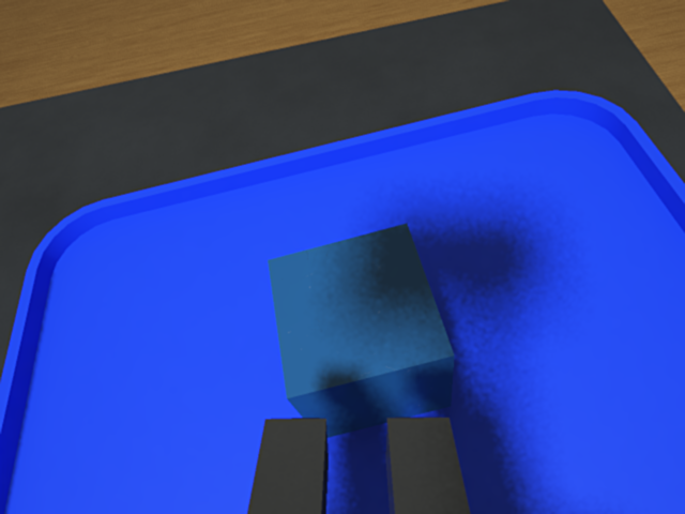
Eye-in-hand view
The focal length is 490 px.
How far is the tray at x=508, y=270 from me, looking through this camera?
19.2 cm.
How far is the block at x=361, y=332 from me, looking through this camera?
13.8 cm.
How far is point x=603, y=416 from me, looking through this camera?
15.8 cm.
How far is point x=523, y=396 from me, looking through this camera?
16.6 cm.
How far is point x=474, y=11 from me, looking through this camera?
29.3 cm.
